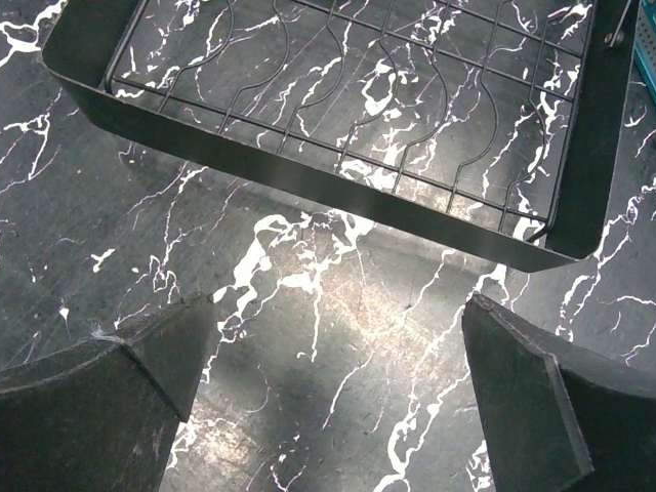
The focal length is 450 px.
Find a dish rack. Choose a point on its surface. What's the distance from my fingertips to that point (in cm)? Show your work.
Where the fingertips would meet: at (334, 303), depth ~ 14.9 cm
Dish rack: at (422, 112), depth ~ 30.5 cm
Forward = object depth - fingertip depth = 30.5 - 14.9 = 15.6 cm
Right of the fingertips ~ 5.2 cm
Down from the fingertips ~ -11.3 cm
Straight-line distance = sqrt(forward**2 + right**2 + down**2) = sqrt(15.6**2 + 5.2**2 + (-11.3)**2) = 20.0 cm
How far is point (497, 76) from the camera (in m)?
0.321
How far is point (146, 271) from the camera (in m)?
0.256
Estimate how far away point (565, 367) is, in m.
0.084
